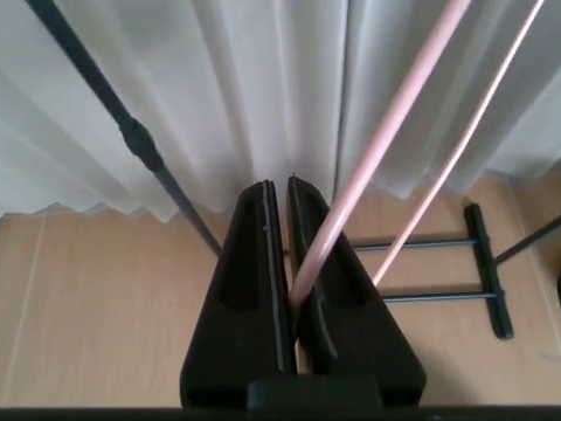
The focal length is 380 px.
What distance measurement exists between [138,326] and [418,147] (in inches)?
39.90

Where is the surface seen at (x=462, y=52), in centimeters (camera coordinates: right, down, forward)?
(34.5, -30.3, 75.2)

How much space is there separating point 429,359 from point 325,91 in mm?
780

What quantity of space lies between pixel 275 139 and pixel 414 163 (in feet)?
1.349

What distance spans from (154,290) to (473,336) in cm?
98.3

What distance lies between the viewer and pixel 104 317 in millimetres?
1237

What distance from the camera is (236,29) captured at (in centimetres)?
70.0

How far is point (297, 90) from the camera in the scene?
894 mm

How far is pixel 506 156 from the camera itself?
1.192 meters

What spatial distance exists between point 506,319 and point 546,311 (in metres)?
0.130

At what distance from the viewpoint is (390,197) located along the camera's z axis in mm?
1332

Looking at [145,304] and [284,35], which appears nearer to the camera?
[284,35]

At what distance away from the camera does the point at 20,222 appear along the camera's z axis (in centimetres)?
144.2

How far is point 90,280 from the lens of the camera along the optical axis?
130.6 cm

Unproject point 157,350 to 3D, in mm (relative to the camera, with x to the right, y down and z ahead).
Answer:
(-391, 442, 1172)

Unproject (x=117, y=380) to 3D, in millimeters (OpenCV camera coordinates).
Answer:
(-506, 528, 1138)

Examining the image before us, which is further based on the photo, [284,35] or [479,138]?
[479,138]

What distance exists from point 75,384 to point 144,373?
23.0cm

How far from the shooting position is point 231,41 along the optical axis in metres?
0.711

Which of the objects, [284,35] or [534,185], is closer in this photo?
[284,35]

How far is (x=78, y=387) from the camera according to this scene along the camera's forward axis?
44.77 inches
